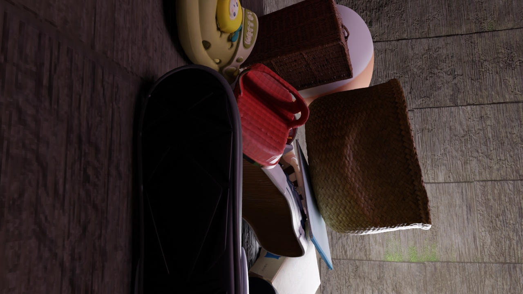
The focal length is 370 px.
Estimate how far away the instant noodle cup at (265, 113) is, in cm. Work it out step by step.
Opposite edges: (240, 117), (305, 117)
Actual size across the view ≈ 10.9 cm
Size in the image = 305 - 240 = 65 px
Depth = focal length × actual size / size in the image = 370 × 10.9 / 65 = 62.0 cm
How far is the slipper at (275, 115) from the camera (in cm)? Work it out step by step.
Opposite edges: (262, 64), (262, 167)
Actual size across the view ≈ 13.3 cm
Size in the image = 167 - 64 = 103 px
Depth = focal length × actual size / size in the image = 370 × 13.3 / 103 = 47.8 cm
